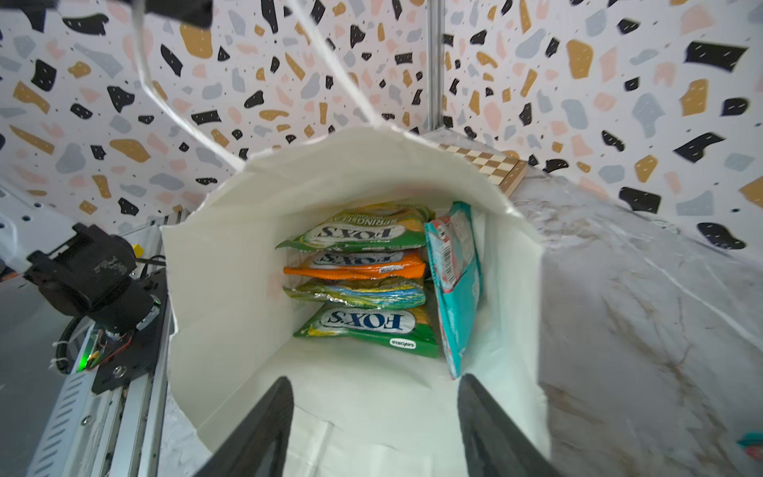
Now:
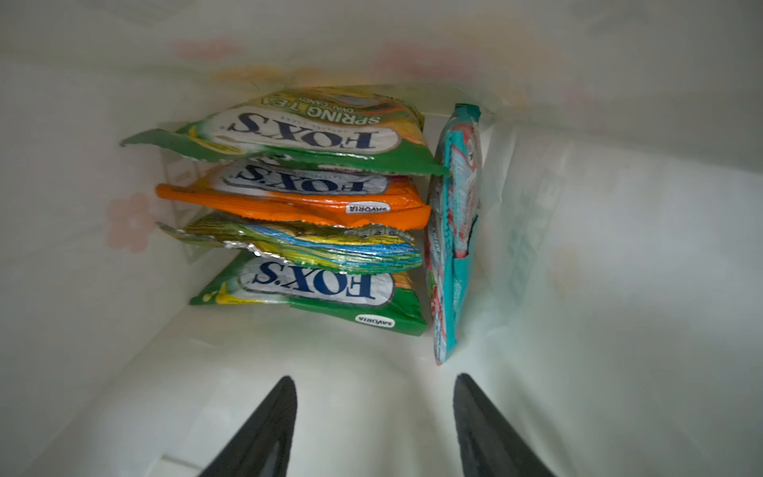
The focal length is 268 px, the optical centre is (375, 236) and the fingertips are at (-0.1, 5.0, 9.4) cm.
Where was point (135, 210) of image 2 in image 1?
[275, 280]
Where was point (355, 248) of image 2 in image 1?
[385, 293]
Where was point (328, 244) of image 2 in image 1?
[369, 292]
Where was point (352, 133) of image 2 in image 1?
[380, 230]
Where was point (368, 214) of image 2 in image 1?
[390, 272]
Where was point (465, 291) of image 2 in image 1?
[460, 319]
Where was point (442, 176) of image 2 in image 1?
[425, 246]
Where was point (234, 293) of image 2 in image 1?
[317, 328]
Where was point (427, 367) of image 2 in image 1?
[445, 382]
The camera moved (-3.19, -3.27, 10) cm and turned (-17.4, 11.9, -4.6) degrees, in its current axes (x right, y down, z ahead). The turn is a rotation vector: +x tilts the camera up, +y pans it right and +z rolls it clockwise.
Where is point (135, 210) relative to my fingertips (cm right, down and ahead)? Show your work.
Match in image 1: (275, 280)
Lens distortion: small
With the camera's turn undone = (275, 280) rotated by (17.4, -11.9, 4.6) degrees = (204, 187)
Shift in x = 204 - 135 = 69 px
Pixels from centre = 204 - 375 = -171 px
Depth = (focal length × move right - pixels from centre × move ahead) / shift = (268 × (-3.19) - (-171) × 10) / 69 = (-854.92 - (-1710)) / 69 = 855.08 / 69 = 12.4 cm
Right of the camera = (x - centre x) × depth / focal length = (135 - 375) × 12.4 / 268 = -11.1 cm
Down from the camera = (y - centre y) × depth / focal length = (210 - 236) × 12.4 / 268 = -1.2 cm
Offset = (right, down, depth) - fingertips = (-11.1, -1.2, 12.4) - (-0.1, 5.0, 9.4) = (-11.0, -6.2, 3.0) cm
If I closed now, would that point be between the fingertips? no
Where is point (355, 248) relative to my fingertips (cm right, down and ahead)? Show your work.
Match in image 1: (385, 293)
Lens distortion: small, but non-square pixels can throw off triangulation
Estimated depth ≈ 14.5 cm
Right of the camera = (x - centre x) × depth / focal length = (355 - 375) × 14.5 / 268 = -1.1 cm
Down from the camera = (y - centre y) × depth / focal length = (248 - 236) × 14.5 / 268 = 0.6 cm
Offset = (right, down, depth) - fingertips = (-1.1, 0.6, 14.5) - (-0.1, 5.0, 9.4) = (-1.0, -4.4, 5.1) cm
If I closed now, would that point be between the fingertips? no
